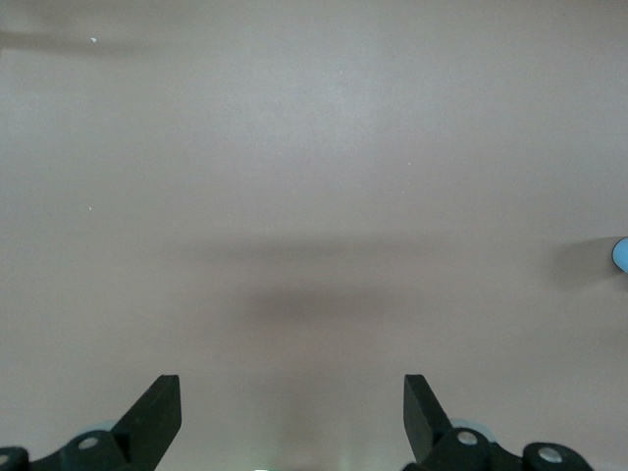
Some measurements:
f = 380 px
From this vantage point, how far off is the spot at (349,361)? Reply in plain English.
The camera sees the spot at (349,361) at a depth of 63.9 cm.
Please estimate how far the spot at (349,361) lies from the spot at (397,41). Reply in plain English.
A string stretched from the spot at (349,361) to the spot at (397,41) would measure 49.8 cm.
Please estimate how far the spot at (45,388) lies from the spot at (40,42). Reply in plain English.
The vector from the spot at (45,388) to the spot at (40,42) has a length of 55.9 cm.
Report the depth value at the spot at (40,42). Reply in plain English.
The spot at (40,42) has a depth from the camera of 53.4 cm.
is the spot at (397,347) closer than 90 cm to the camera
(yes/no)
yes
please estimate depth for the spot at (259,95)
Reply in plain English.
The distance between the lens and the spot at (259,95) is 54.7 cm.
